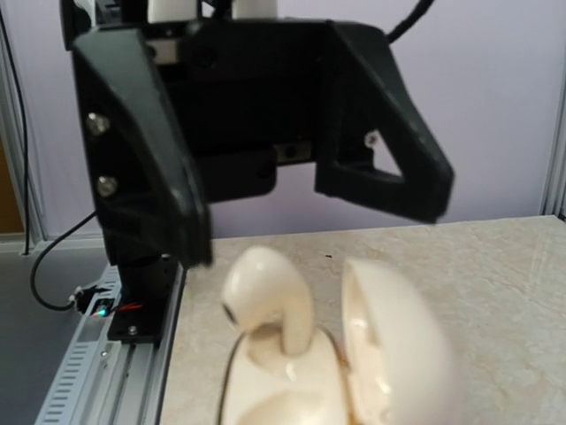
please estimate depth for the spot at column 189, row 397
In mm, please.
452 millimetres
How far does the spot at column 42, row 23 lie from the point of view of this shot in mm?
650 millimetres
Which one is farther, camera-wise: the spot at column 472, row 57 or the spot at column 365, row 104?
the spot at column 472, row 57
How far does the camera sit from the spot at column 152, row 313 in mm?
573 millimetres
